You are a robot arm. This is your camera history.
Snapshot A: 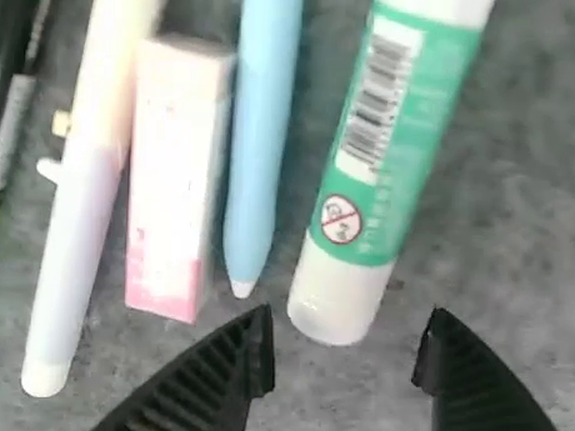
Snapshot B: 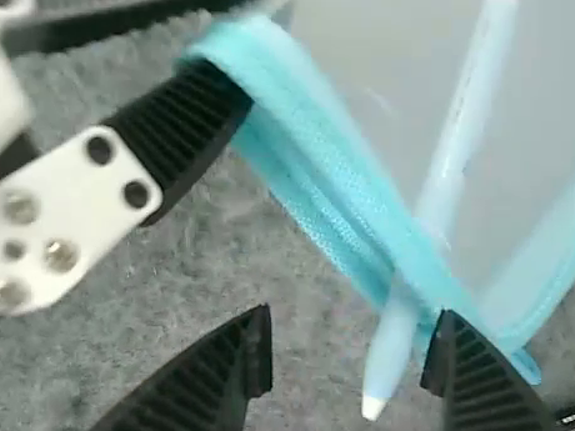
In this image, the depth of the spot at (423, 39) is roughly 233 millimeters.
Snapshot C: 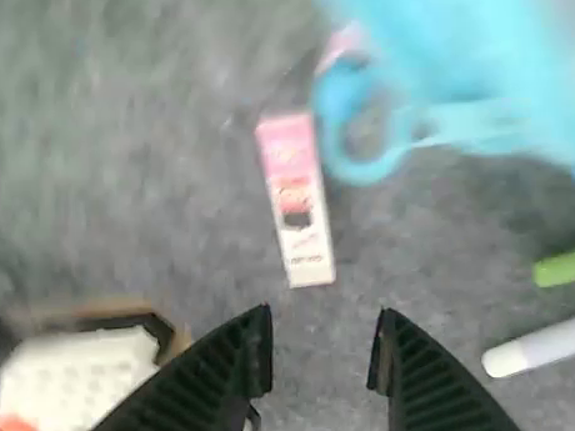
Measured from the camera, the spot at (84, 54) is 180 millimeters away.
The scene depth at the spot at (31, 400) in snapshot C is 224 millimeters.
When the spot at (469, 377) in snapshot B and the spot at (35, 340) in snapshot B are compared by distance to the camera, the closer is the spot at (469, 377) in snapshot B.
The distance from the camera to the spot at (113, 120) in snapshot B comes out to 127 millimeters.
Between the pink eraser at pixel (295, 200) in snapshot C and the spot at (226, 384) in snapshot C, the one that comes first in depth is the spot at (226, 384) in snapshot C.
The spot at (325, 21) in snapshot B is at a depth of 230 millimeters.
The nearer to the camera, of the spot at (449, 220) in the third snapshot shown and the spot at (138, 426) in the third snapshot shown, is the spot at (138, 426) in the third snapshot shown.
